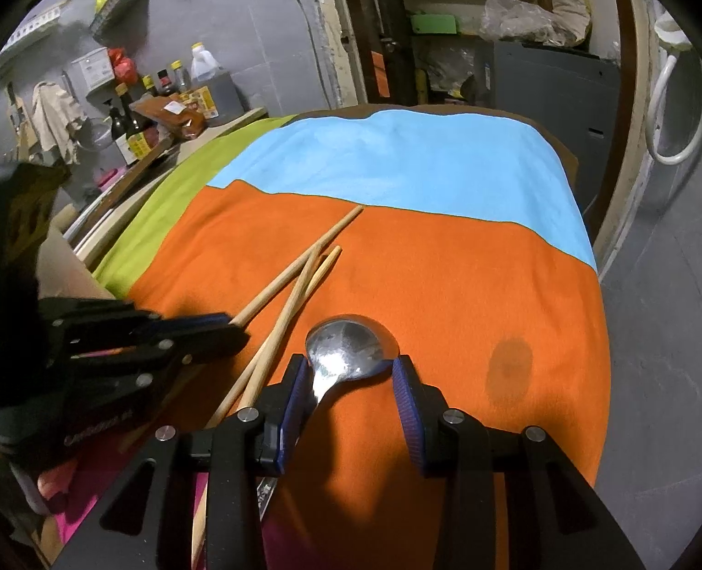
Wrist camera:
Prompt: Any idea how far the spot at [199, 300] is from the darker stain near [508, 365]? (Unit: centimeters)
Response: about 18.6 centimeters

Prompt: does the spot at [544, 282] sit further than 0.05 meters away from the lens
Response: yes

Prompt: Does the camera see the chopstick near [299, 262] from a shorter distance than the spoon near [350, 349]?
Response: no

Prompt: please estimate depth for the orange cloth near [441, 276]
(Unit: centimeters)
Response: about 14.3 centimeters

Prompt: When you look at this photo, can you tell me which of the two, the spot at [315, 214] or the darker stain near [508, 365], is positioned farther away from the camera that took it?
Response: the spot at [315, 214]

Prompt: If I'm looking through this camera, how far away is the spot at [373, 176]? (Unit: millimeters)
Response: about 212 millimeters

